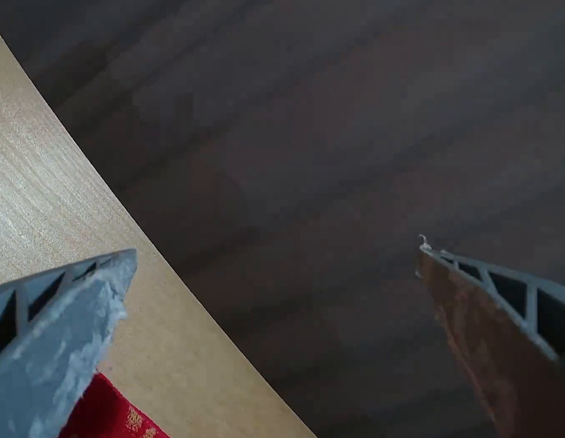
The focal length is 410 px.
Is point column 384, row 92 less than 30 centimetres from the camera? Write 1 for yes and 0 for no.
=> 0
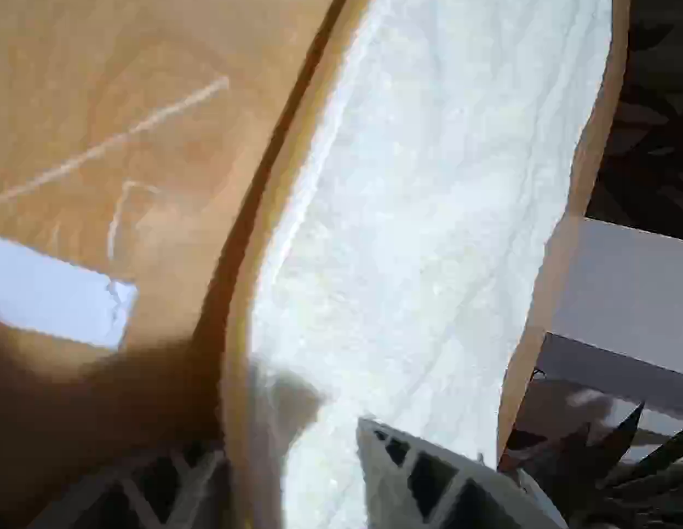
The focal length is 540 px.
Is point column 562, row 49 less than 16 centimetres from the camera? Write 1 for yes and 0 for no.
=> 0
